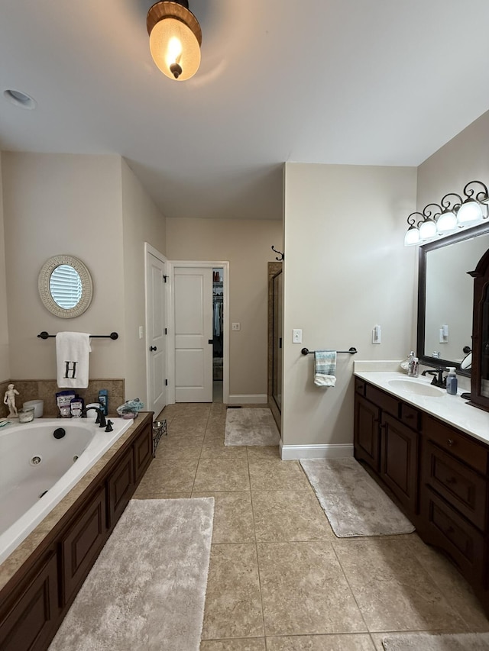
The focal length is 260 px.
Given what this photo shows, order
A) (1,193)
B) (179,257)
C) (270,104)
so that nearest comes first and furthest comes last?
(270,104), (1,193), (179,257)

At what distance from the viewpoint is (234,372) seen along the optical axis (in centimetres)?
388

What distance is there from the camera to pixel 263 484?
6.87 feet

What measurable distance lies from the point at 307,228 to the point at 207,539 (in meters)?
2.44

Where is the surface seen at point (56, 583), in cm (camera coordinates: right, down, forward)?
(-81, 111, 112)

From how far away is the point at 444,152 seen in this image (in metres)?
2.07

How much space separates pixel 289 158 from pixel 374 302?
1.50 meters

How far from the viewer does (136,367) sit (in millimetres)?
2570

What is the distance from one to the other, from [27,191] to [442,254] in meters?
3.46

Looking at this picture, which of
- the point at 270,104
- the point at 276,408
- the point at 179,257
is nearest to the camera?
the point at 270,104

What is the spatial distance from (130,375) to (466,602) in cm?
256

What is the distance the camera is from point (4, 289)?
7.18 ft

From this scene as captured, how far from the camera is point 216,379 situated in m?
5.41

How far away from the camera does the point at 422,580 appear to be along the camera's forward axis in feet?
4.43

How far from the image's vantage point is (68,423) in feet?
6.75

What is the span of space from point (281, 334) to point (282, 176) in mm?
1564

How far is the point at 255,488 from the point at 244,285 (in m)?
2.59

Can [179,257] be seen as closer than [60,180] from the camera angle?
No

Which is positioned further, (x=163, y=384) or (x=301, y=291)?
(x=163, y=384)

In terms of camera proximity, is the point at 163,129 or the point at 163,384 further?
the point at 163,384

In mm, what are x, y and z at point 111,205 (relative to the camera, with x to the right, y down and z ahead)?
(-1146, -1031, 2242)

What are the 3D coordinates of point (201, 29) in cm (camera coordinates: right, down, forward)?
(-20, -138, 121)

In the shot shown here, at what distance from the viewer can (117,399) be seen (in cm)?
232
